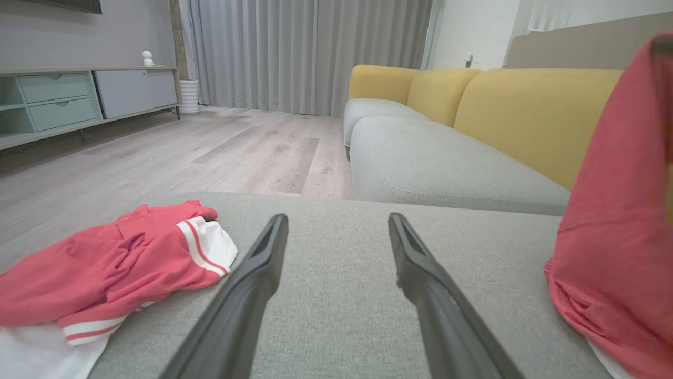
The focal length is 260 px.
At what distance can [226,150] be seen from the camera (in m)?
1.846

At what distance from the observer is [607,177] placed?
213mm

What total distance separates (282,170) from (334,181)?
34.5 cm

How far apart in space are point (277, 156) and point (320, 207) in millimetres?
1505

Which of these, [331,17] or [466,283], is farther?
[331,17]

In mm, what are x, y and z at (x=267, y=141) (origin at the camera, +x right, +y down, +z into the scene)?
(-575, -491, 2145)

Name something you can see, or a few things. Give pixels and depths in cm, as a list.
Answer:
- garment (614,210): 20.2 cm

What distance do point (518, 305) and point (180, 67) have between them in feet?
11.741

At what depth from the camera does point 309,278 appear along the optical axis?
26.9 cm

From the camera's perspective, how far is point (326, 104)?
141.19 inches

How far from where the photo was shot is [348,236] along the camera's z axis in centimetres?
34.5

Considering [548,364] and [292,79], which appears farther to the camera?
[292,79]

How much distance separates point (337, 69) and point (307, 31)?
578mm

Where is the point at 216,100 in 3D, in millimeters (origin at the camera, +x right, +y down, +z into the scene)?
(-1695, -1412, 3580)

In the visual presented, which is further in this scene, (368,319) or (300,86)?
(300,86)

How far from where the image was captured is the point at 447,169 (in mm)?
706

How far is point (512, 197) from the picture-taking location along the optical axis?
63.5 cm

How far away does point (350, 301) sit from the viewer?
9.68 inches
